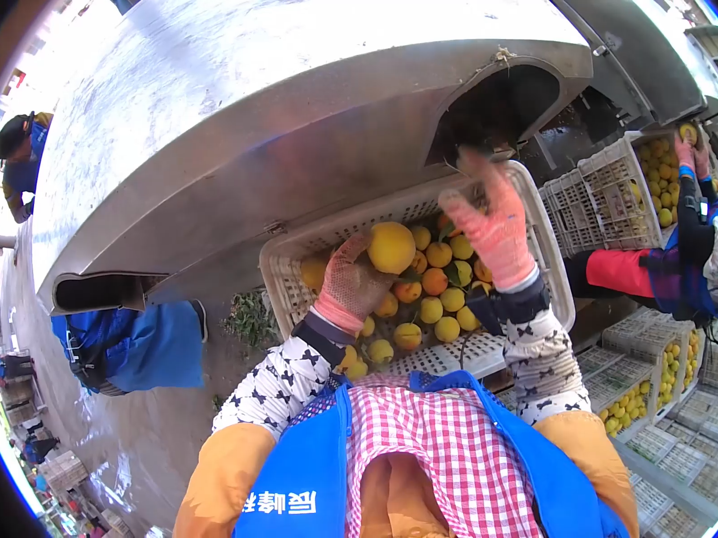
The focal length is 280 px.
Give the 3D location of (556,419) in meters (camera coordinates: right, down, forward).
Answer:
(0.202, 0.159, 0.200)

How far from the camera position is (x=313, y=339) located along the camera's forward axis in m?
0.330

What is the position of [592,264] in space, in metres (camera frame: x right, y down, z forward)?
(0.788, -0.020, 0.687)

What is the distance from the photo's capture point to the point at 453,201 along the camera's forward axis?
10.39 inches

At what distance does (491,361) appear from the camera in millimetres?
437

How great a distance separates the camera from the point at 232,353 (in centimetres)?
147.9

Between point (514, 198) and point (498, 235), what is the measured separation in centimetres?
4.6

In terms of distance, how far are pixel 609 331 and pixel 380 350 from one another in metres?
1.543

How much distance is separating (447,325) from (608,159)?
722 mm

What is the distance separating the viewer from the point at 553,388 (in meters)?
0.258

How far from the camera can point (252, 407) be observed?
288mm

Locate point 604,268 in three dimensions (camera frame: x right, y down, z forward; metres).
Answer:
(0.797, -0.007, 0.635)

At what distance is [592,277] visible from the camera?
68.9 centimetres

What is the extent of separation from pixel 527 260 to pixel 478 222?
0.076 meters

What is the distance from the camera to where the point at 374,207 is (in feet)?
1.526

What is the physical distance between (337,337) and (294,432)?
140 mm

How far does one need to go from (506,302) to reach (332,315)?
208 mm

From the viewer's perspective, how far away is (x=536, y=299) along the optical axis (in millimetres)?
261
